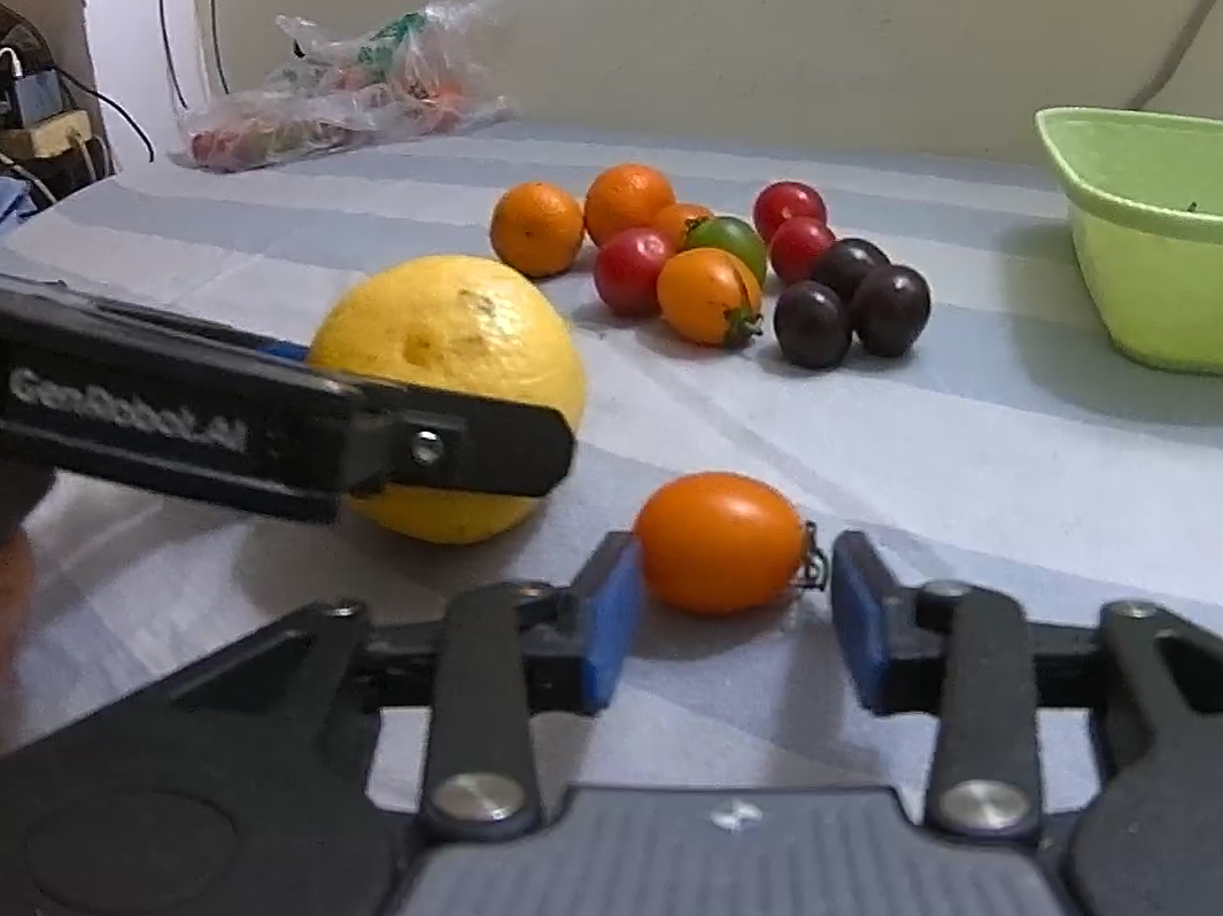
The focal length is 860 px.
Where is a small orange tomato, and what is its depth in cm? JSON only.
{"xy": [720, 542], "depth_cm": 15.5}
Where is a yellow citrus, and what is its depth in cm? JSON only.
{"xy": [446, 331], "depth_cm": 16.5}
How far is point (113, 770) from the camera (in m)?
0.047
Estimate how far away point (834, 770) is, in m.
0.137
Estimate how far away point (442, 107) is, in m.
0.629
